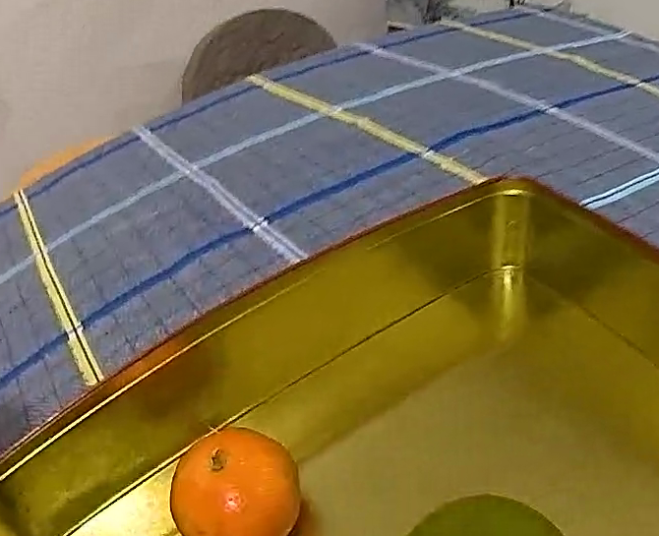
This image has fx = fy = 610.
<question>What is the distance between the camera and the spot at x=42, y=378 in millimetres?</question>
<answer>Depth: 264 millimeters.</answer>
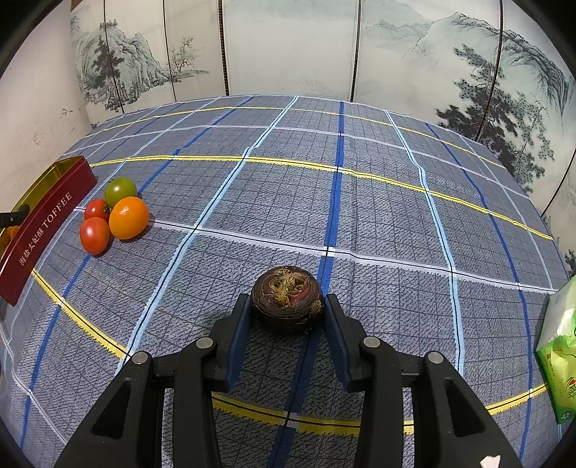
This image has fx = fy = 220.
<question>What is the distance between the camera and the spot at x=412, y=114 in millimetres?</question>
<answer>Depth: 593 millimeters.</answer>
